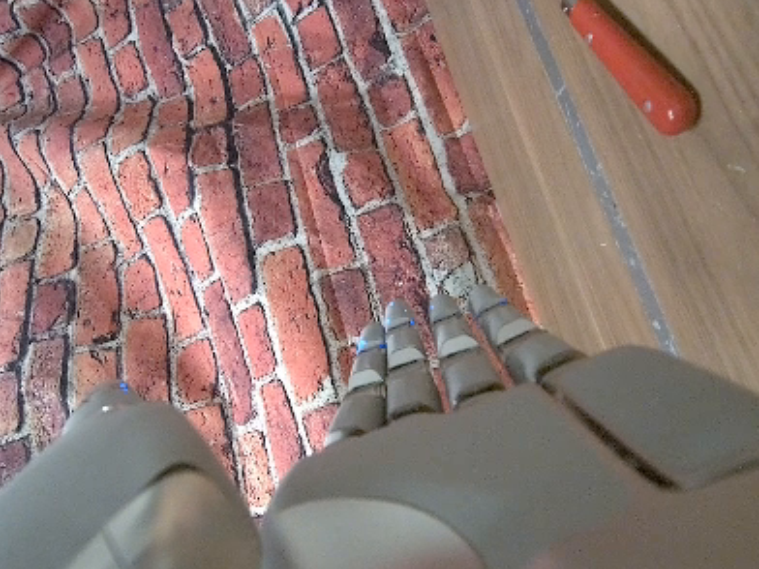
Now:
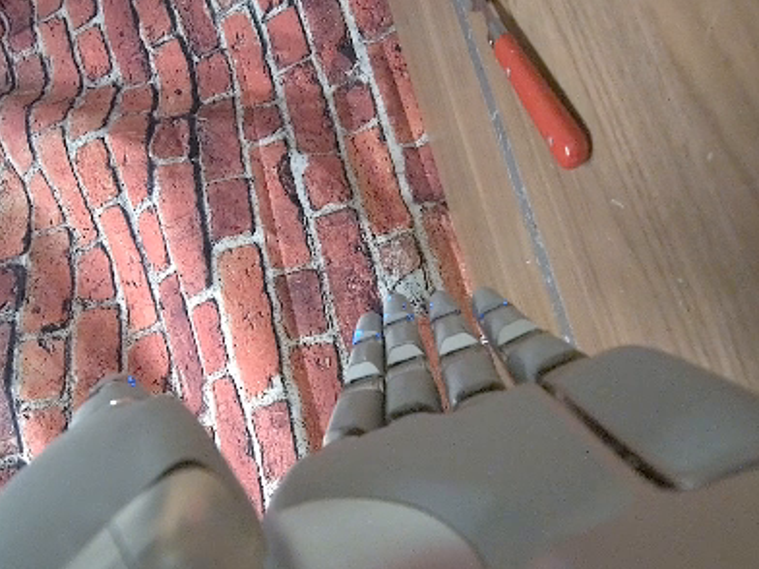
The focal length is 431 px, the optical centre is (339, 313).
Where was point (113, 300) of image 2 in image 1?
[159, 310]
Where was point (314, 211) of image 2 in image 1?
[356, 210]
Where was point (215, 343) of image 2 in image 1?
[262, 347]
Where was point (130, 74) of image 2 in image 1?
[165, 87]
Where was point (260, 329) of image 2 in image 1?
[307, 332]
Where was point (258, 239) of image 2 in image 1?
[301, 240]
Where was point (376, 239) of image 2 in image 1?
[421, 233]
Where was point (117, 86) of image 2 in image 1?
[153, 99]
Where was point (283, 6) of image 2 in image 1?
[313, 6]
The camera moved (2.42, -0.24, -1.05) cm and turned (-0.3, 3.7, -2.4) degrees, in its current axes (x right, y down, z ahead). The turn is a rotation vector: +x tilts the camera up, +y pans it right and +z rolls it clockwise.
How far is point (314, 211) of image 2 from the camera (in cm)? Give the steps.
In image 1: (356, 210)
Lens distortion: small, but non-square pixels can throw off triangulation
Depth ≈ 57.8 cm
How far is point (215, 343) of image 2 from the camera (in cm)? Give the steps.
In image 1: (262, 347)
Lens distortion: small
Corrected for the turn = (262, 347) rotated by (0.3, -3.7, 2.4) degrees = (232, 341)
Shift in x = 232 − 215 = 17 px
Pixels from centre = 232 − 339 = -107 px
Depth = (focal length × move right − pixels from centre × move ahead) ÷ shift = (431 × 2.42 − (-107) × (-1.05)) ÷ 17 = (1043.02 − 112.35) ÷ 17 = 930.67 ÷ 17 = 54.7 cm
